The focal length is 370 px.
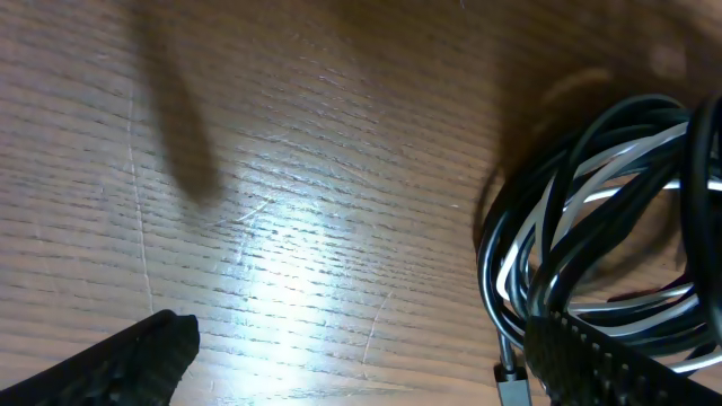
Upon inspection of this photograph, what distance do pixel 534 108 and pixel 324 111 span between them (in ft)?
0.225

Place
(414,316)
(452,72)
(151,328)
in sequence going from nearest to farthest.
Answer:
(151,328)
(452,72)
(414,316)

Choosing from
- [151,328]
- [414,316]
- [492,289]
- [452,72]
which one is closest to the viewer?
[151,328]

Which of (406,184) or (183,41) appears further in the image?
(406,184)

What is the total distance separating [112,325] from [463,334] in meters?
0.141

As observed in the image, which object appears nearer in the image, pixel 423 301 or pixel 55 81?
pixel 55 81

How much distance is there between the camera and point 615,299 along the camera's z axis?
0.168 meters

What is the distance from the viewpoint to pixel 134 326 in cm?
8.0

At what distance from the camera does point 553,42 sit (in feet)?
0.364

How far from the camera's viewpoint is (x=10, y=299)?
4.80 inches

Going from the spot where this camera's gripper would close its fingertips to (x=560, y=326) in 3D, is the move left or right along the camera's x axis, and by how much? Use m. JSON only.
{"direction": "right", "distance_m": 0.049}

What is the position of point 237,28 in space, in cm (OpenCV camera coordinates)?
(-3.3, -4.6, 9.6)

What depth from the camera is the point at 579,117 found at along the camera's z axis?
12.4 centimetres

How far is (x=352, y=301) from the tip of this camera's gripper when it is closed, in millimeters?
50

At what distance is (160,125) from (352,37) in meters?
0.060

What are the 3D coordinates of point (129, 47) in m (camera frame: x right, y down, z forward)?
(-0.061, -0.041, 0.095)

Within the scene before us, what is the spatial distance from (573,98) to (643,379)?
0.089 metres

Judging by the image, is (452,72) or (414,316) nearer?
(452,72)

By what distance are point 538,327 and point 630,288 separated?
0.329 feet

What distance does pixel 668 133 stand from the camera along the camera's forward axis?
10.1 centimetres

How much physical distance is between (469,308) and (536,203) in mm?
59

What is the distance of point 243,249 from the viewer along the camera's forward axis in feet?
0.417

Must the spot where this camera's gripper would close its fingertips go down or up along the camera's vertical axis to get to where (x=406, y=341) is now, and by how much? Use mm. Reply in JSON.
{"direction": "down", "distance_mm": 26}

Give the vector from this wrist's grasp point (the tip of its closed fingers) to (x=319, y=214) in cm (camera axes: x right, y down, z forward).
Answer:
(-1.4, -3.0, 3.0)

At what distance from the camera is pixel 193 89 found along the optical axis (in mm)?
102

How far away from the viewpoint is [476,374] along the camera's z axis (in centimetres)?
17.9

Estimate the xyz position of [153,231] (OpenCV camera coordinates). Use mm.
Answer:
(-69, 9, 119)
